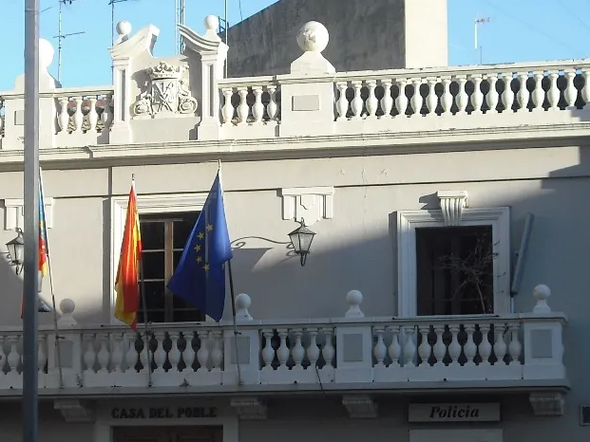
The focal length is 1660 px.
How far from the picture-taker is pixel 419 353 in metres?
23.5

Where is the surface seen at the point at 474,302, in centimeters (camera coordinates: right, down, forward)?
(261, 118, 2421)

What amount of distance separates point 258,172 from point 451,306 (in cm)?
356

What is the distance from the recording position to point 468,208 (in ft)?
79.9

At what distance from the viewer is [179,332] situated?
79.9 ft

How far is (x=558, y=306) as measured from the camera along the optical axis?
78.2 feet

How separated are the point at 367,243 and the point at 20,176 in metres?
5.56

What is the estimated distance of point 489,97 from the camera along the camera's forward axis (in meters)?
24.5

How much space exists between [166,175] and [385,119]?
3.47 metres

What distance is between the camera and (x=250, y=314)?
24.4 metres

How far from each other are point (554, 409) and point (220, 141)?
6.34m

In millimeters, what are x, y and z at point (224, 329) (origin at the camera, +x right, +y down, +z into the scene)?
(-1018, 1575, 24058)

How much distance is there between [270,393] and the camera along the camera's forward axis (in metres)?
23.9

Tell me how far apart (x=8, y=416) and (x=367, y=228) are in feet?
20.4

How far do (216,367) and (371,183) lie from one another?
3.58 m

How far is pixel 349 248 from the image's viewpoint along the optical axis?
24677 mm

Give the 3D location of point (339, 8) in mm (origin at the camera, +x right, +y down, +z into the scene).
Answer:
(849, -4061, 31859)

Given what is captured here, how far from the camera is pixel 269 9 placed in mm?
33602
